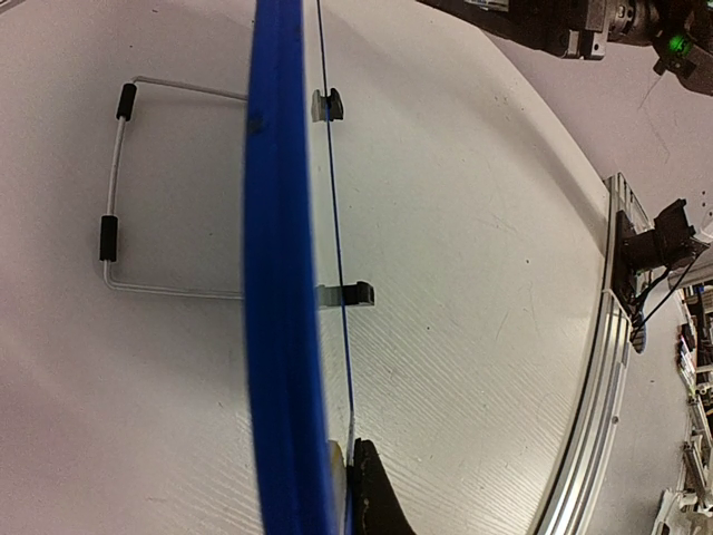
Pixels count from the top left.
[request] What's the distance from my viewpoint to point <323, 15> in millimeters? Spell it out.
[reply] three hundred fifty-one millimetres
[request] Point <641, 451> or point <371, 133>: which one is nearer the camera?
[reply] point <371, 133>
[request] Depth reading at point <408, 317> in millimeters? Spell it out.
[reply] two hundred eighty-five millimetres
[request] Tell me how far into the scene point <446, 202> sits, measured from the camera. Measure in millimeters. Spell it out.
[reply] three hundred forty-five millimetres
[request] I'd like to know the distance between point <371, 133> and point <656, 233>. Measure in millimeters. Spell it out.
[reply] four hundred eighty millimetres
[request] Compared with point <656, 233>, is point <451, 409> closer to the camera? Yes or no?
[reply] yes
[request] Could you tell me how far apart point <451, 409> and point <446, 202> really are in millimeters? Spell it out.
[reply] one hundred eighty-six millimetres
